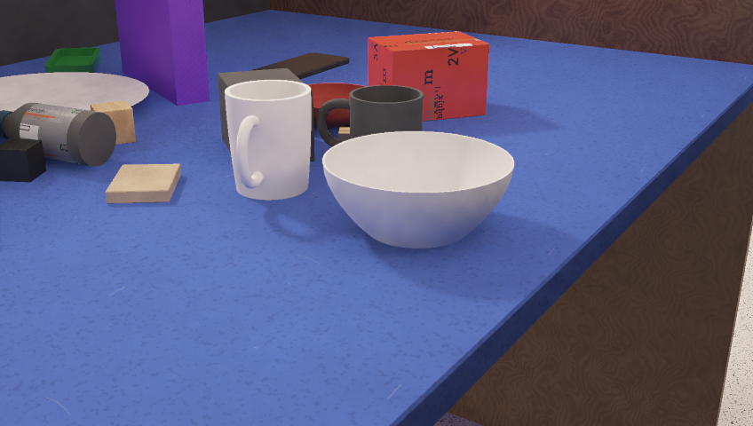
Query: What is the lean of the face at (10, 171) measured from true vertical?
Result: 0°
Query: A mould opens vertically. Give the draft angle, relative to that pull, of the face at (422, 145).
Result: 16°
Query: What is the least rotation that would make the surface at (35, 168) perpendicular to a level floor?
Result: 0°
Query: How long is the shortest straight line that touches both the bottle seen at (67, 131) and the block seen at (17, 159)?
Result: 0.01 m
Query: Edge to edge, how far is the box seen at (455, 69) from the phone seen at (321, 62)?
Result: 0.17 m
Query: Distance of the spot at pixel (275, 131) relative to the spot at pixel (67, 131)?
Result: 0.23 m
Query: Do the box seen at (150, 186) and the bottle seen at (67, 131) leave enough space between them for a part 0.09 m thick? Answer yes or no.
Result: no
